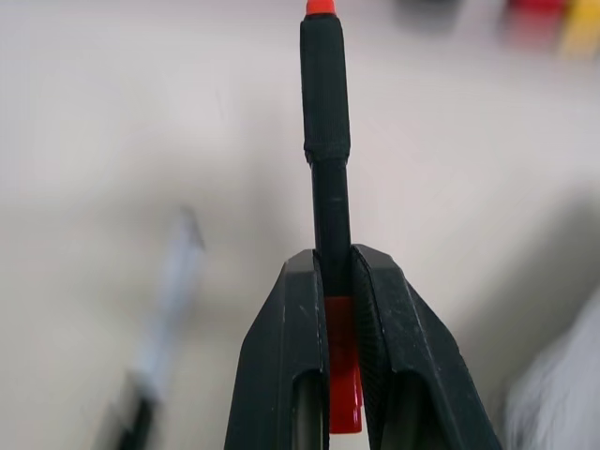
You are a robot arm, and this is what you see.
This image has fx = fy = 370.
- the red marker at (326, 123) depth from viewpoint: 9.9 cm
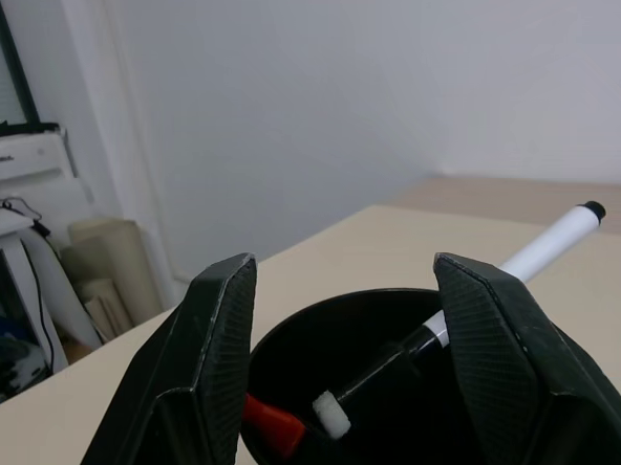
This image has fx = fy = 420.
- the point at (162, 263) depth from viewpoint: 132.9 cm
